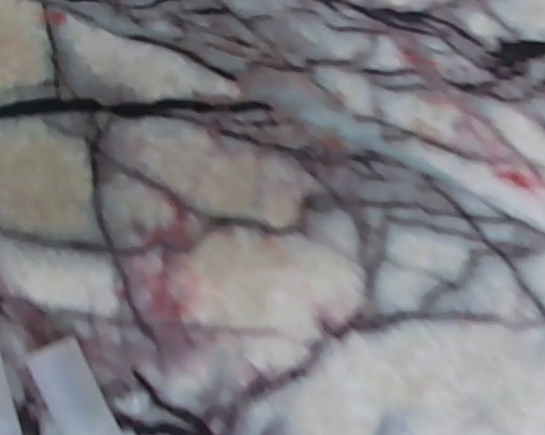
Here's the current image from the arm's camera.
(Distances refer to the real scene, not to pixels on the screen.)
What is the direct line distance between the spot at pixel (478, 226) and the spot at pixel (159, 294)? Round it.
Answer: Approximately 0.09 metres.
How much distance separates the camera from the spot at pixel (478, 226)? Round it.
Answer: Approximately 0.18 metres.
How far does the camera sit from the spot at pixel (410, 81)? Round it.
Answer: Approximately 0.18 metres.
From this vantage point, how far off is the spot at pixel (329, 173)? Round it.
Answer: Approximately 0.17 metres.
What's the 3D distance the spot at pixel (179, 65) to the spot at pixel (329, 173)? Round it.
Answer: Approximately 0.05 metres.
